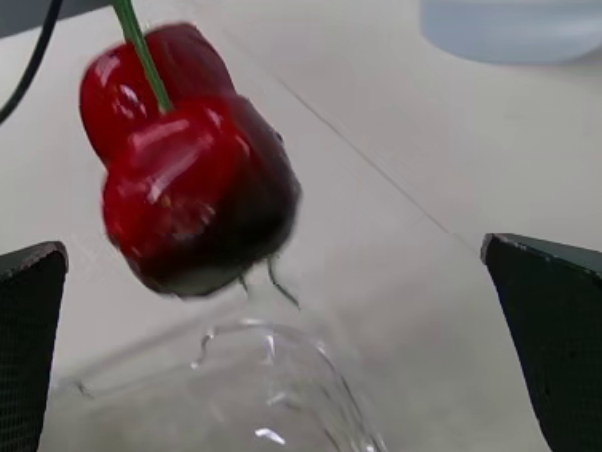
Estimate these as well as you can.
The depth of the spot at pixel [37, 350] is 8 cm.
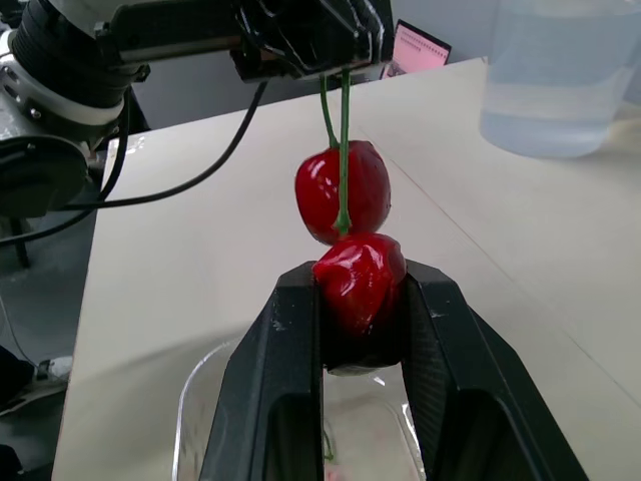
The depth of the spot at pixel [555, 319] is 31 cm.
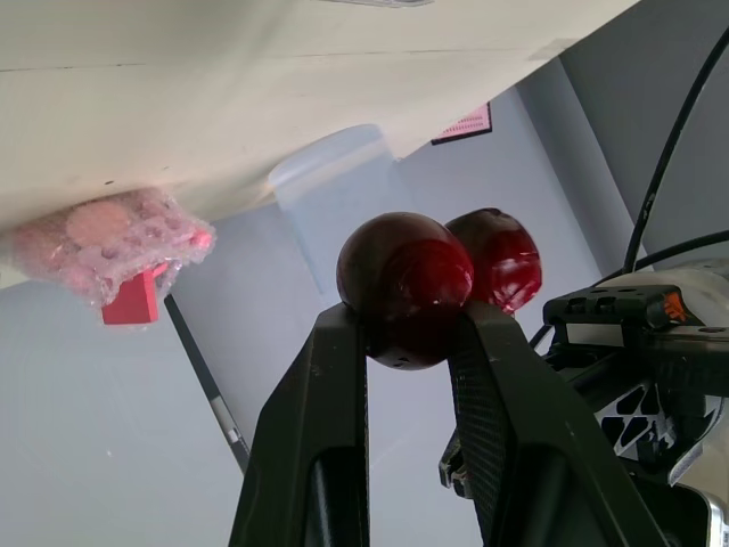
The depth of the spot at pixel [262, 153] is 46 cm.
